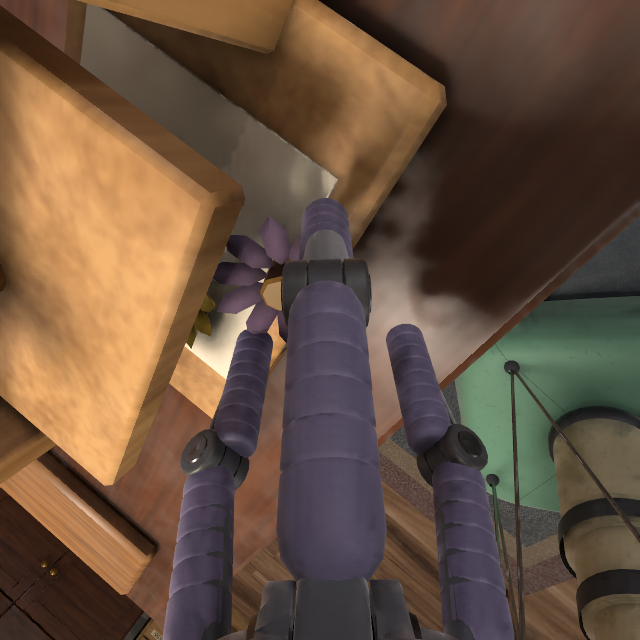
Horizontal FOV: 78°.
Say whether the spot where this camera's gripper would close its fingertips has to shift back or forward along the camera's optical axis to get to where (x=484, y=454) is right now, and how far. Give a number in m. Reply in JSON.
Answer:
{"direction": "back", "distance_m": 0.022}

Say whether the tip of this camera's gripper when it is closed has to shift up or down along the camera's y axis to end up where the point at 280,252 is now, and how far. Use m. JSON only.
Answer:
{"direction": "up", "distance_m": 0.023}

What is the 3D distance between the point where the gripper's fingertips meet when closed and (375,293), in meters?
0.055

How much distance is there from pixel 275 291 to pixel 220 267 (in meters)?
0.020

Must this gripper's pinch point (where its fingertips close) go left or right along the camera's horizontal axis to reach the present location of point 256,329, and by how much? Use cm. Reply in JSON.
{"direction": "left", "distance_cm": 2.6}

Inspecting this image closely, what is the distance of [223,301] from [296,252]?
33 mm

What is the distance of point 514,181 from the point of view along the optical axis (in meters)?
0.141

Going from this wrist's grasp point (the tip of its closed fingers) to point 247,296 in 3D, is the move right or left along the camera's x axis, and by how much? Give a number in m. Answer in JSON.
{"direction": "left", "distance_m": 0.028}

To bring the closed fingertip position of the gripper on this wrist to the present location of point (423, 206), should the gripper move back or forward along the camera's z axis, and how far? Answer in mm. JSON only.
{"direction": "forward", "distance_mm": 24}

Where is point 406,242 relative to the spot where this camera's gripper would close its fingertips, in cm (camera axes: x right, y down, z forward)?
(3.4, -3.4, 3.3)

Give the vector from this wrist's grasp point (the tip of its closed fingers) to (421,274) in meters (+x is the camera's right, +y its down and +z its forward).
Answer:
(0.041, -0.021, 0.036)

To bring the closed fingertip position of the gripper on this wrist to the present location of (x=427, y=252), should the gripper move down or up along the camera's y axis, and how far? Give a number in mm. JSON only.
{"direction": "up", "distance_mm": 29}

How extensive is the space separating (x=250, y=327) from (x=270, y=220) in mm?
43

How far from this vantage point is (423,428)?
112 millimetres

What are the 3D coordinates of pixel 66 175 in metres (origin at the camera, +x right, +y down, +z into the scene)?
(-0.058, -0.033, 0.089)

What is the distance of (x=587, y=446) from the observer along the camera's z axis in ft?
2.154

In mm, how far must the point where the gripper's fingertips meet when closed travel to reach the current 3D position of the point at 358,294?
63

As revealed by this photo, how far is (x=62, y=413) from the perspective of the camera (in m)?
0.139

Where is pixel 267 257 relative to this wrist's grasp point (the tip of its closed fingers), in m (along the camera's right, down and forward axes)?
(-0.020, -0.022, -0.002)

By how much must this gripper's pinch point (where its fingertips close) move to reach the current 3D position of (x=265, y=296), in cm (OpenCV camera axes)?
(-2.1, -0.9, -0.2)
